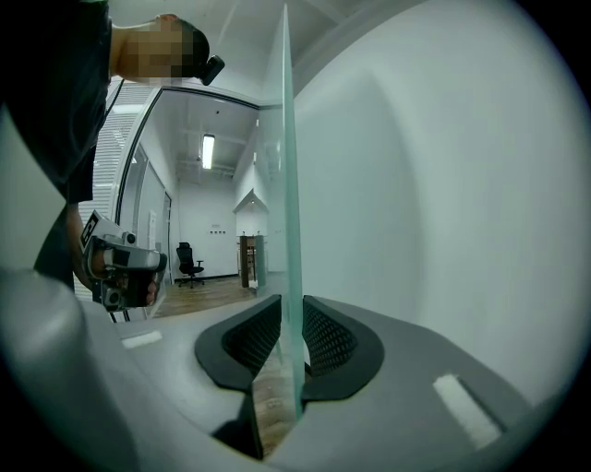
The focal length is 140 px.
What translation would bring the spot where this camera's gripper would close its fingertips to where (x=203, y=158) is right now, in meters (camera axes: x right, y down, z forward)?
(-1.633, -1.400, 1.898)

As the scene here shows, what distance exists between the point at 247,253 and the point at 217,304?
1.19 m

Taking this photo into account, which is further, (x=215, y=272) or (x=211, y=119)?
(x=215, y=272)

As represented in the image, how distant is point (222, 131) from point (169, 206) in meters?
1.98

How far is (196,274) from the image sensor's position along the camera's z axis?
2907 millimetres

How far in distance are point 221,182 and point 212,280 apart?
2548 millimetres

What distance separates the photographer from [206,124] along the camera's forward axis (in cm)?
188.1

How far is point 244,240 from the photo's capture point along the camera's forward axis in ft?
9.12

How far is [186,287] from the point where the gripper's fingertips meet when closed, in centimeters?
341.7

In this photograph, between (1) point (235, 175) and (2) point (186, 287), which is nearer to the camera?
(2) point (186, 287)

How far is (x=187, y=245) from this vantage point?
2739 millimetres

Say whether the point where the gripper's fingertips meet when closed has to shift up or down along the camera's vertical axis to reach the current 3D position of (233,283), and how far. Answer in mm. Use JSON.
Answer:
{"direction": "down", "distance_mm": 1088}

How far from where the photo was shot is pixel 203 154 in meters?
1.92

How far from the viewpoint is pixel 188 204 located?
9.496 feet

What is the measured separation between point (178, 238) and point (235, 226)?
144.9 cm

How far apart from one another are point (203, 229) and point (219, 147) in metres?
1.97

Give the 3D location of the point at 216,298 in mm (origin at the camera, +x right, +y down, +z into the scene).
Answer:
(-1407, 1113, 2122)

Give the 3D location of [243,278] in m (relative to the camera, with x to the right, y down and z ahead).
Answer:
(-1.132, 0.932, 2.759)

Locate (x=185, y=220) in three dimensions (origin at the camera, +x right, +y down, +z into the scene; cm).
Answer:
(-270.1, -33.5, 284.0)

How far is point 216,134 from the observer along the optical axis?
7.038 feet

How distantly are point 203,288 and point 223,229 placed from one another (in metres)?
1.57

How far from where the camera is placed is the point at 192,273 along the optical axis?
2.57 m

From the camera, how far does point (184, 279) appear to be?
103.79 inches
